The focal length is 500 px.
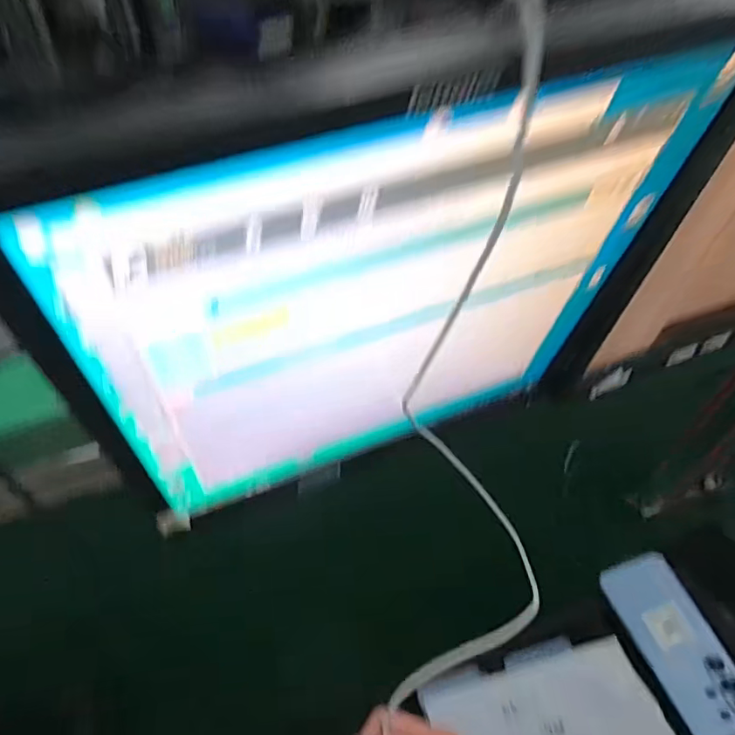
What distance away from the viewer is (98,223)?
181 millimetres

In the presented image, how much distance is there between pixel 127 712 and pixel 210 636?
14.5cm

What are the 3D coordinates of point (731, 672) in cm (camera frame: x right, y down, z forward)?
(35.1, 29.9, 49.1)

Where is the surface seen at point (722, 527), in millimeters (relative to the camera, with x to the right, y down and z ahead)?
(601, 284, 907)

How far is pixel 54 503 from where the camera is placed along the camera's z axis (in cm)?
70.6

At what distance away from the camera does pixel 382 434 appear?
1.349 feet

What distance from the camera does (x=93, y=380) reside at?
231 millimetres

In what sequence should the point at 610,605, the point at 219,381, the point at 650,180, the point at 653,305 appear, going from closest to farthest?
the point at 219,381 < the point at 650,180 < the point at 653,305 < the point at 610,605

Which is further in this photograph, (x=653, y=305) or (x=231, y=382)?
(x=653, y=305)

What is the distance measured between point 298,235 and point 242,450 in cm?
18.3

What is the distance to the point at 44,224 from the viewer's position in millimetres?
172

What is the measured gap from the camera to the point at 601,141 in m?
0.28

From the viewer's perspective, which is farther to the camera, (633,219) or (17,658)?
(17,658)

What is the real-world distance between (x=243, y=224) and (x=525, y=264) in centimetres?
18.7

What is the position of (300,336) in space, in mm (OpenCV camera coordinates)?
(-40, -16, 284)

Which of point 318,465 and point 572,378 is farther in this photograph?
point 572,378

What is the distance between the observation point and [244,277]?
0.23 meters

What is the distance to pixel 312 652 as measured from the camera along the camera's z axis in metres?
0.69

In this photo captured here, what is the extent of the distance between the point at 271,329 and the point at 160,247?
78 millimetres

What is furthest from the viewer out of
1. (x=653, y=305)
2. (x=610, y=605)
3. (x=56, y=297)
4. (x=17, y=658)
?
(x=17, y=658)

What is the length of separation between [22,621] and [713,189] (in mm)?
891

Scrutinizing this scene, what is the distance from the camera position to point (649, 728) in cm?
44.7

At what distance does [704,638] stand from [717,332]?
30.5 centimetres
